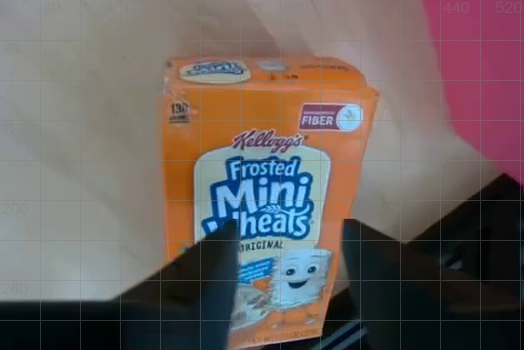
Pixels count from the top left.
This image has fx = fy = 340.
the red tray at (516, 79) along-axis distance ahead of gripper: 0.3 inches
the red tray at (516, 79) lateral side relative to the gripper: Right
